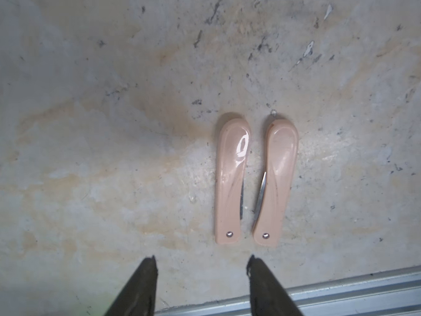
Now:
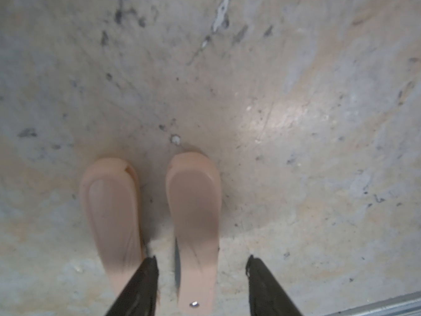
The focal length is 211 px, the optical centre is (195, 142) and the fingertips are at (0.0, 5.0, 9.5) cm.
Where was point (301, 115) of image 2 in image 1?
[347, 103]
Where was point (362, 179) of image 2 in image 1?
[385, 151]
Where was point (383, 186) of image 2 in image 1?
[400, 158]
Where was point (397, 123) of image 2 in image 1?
[406, 114]
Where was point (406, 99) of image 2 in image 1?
[410, 99]
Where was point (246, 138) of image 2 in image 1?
[314, 115]
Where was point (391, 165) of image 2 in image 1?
[405, 142]
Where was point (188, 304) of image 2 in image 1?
[261, 235]
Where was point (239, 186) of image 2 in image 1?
[305, 147]
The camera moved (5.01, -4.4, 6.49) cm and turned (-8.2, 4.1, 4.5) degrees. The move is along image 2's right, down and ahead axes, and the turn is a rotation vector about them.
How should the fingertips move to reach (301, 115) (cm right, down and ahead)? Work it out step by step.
Same point in image 1: (347, 103)
Lens distortion: small
Without the rotation = (347, 103) rotated by (8.2, -4.1, -4.5) degrees = (326, 62)
Parallax in y = 62 - 115 = -53 px
Pixels from centre = 62 - 142 = -80 px
Depth = (focal length * move down - pixels from centre * move ahead) / parallax = (211 * (-4.4) - (-80) * 6.49) / (-53) = (-928.4 - (-519.2)) / (-53) = -409.2 / (-53) = 7.7 cm
Right of the camera = (x - centre x) * depth / focal length = (301 - 195) * 7.7 / 211 = 3.9 cm
Down from the camera = (y - centre y) * depth / focal length = (115 - 142) * 7.7 / 211 = -1.0 cm
Offset = (right, down, depth) - fingertips = (3.9, -1.0, 7.7) - (0.0, 5.0, 9.5) = (3.9, -6.0, -1.8) cm
Between the fingers? no
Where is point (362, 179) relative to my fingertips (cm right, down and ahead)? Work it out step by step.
Same point in image 1: (385, 151)
Lens distortion: small
Without the rotation = (385, 151) rotated by (8.2, -4.1, -4.5) degrees = (360, 107)
Parallax in y = 107 - 179 = -72 px
Pixels from centre = 107 - 142 = -35 px
Depth = (focal length * move down - pixels from centre * move ahead) / parallax = (211 * (-4.4) - (-35) * 6.49) / (-72) = (-928.4 - (-227.15)) / (-72) = -701.25 / (-72) = 9.7 cm
Right of the camera = (x - centre x) * depth / focal length = (362 - 195) * 9.7 / 211 = 7.7 cm
Down from the camera = (y - centre y) * depth / focal length = (179 - 142) * 9.7 / 211 = 1.7 cm
Offset = (right, down, depth) - fingertips = (7.7, 1.7, 9.7) - (0.0, 5.0, 9.5) = (7.7, -3.3, 0.2) cm
Between the fingers? no
